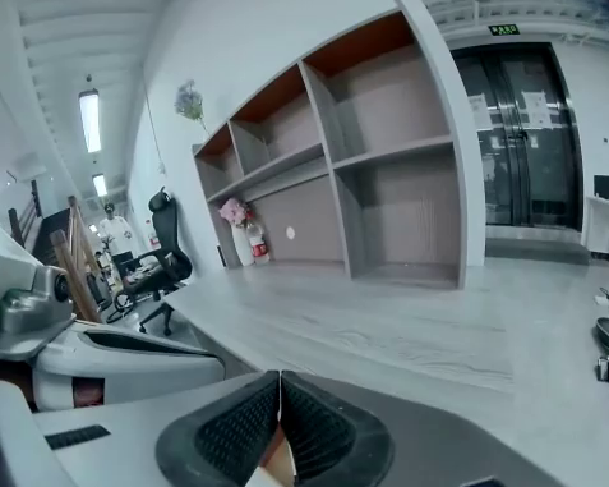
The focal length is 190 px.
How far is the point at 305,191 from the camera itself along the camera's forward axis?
65.7 centimetres

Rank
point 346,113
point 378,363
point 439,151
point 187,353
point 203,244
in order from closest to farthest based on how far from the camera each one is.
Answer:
point 187,353 < point 378,363 < point 439,151 < point 346,113 < point 203,244

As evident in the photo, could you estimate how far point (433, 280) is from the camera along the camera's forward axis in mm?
385

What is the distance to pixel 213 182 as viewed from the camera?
2.732ft

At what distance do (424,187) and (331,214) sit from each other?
10.96 inches

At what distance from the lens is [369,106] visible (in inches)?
17.96

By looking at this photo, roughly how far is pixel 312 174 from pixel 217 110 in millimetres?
635

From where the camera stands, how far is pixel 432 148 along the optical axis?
345 millimetres

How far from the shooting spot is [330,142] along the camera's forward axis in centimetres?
43.8

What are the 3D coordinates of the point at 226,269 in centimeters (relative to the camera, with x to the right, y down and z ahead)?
(-38.0, 11.9, 88.9)

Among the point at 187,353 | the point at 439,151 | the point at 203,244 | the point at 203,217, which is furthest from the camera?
the point at 203,244

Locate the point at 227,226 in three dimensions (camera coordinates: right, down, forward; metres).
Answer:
(-0.355, -0.085, 0.864)

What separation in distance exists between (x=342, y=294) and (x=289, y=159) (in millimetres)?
377

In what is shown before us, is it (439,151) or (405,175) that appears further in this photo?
(405,175)

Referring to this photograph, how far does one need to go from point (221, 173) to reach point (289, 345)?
0.85 meters

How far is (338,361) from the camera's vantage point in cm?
23.0

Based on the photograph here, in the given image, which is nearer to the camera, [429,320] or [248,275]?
[429,320]

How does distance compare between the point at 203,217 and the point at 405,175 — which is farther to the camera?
the point at 203,217

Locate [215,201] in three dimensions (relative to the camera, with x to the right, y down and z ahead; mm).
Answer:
(-394, -199, 814)

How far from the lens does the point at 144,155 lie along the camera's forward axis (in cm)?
175.8

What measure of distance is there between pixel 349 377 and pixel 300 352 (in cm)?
8.6

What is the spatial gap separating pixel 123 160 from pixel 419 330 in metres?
4.62

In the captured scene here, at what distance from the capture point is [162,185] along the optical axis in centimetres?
158.4
